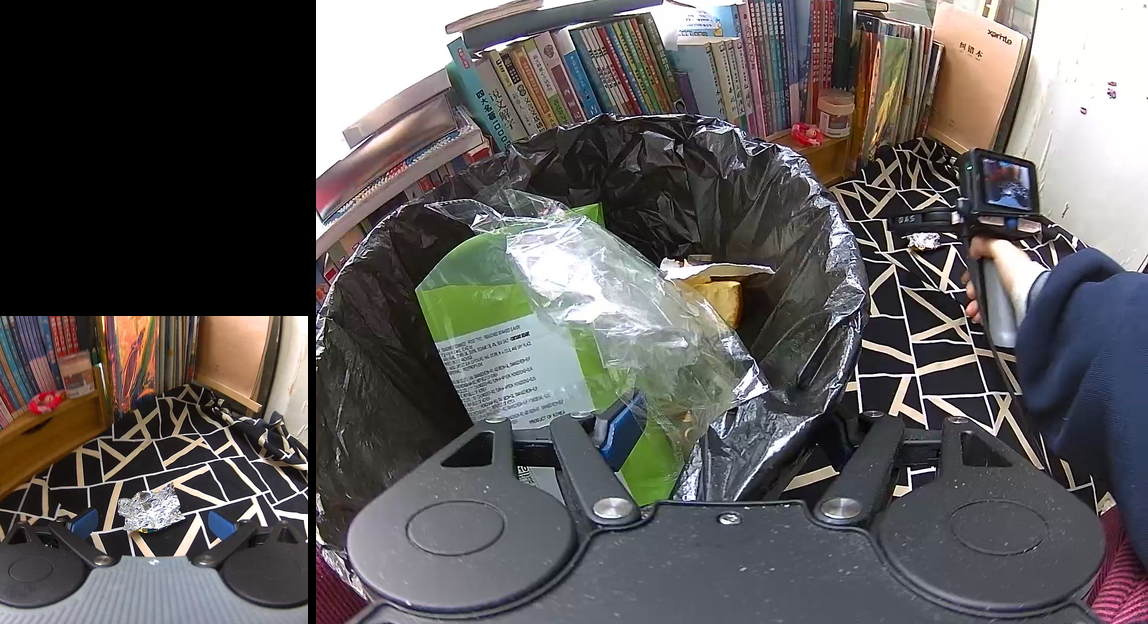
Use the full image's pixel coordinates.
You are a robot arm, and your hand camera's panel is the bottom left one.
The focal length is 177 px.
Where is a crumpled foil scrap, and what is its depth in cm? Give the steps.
Pixel: (151, 511)
Edge pixels: (124, 518), (179, 501)
Size in pixels = sqrt((179 - 124)^2 + (518 - 501)^2) = 58 px
True size: about 6.3 cm
Depth = focal length * true size / size in pixels = 177 * 6.3 / 58 = 19.2 cm
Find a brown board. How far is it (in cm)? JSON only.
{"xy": [228, 358], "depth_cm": 26.4}
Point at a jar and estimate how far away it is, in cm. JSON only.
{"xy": [76, 375], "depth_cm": 21.1}
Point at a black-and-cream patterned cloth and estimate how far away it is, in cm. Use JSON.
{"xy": [204, 449], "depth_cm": 27.0}
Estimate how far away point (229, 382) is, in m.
0.288
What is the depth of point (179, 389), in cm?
31.5
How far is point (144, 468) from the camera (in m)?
0.243
